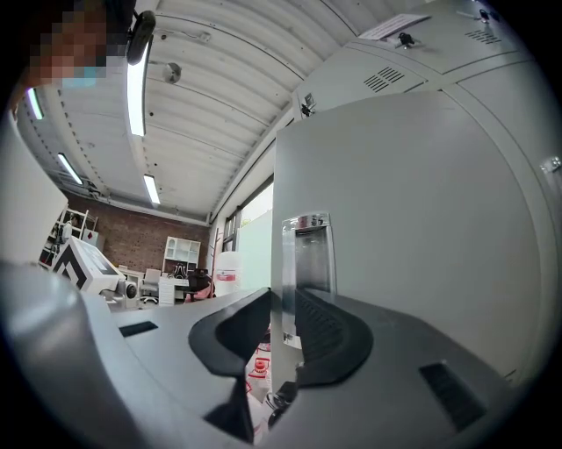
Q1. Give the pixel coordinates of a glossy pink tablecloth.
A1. This image doesn't seem to have a glossy pink tablecloth in it.

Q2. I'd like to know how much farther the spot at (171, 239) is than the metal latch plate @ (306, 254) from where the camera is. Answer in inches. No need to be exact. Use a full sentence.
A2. The additional distance from the camera to the spot at (171, 239), beyond the metal latch plate @ (306, 254), is 125 inches.

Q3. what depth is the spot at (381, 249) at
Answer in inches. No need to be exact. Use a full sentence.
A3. The depth of the spot at (381, 249) is 3 inches.

